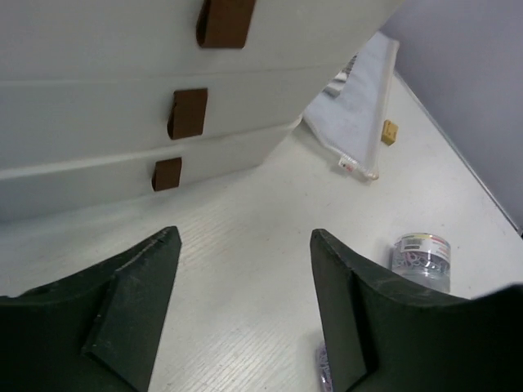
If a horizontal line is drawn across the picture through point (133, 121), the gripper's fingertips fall below it.
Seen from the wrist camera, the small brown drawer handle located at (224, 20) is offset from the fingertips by 0.8cm to the left.
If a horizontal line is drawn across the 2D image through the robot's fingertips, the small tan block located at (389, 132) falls above it.
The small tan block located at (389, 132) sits 38.5cm from the gripper's fingertips.
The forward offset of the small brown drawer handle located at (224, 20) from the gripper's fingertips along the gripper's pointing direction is 6.1cm.
